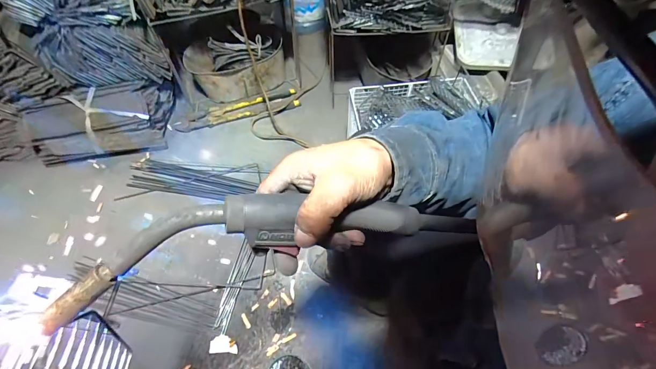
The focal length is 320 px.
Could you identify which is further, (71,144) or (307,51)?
(307,51)

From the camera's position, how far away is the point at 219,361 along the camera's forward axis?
723 millimetres

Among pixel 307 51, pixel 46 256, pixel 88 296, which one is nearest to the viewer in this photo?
pixel 88 296

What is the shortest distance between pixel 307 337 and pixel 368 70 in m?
0.763

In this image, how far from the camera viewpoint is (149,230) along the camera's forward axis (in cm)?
21.0

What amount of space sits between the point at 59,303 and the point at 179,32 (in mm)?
1101

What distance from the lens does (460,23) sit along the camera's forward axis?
960 mm

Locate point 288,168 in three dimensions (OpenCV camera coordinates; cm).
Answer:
(-3.1, -1.3, 24.8)

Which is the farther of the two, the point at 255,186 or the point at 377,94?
the point at 255,186

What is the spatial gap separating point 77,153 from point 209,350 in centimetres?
70.8

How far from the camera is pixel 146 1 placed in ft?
2.596

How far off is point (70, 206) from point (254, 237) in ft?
3.249

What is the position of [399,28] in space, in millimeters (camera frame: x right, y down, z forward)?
(196, -427, 874)

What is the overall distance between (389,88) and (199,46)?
2.304ft

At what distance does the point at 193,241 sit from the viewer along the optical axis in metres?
0.884

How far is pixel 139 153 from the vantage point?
1018 mm

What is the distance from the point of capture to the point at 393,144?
0.264 meters

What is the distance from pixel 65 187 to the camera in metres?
0.953

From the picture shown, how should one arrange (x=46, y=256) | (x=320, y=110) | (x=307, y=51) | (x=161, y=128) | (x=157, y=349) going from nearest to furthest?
1. (x=157, y=349)
2. (x=46, y=256)
3. (x=161, y=128)
4. (x=320, y=110)
5. (x=307, y=51)

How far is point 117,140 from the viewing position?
95.6 centimetres

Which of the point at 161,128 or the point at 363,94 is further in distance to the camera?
the point at 161,128

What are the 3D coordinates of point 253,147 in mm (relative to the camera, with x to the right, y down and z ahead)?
(-242, -121, 1039)

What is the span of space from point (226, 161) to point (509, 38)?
2.935 ft
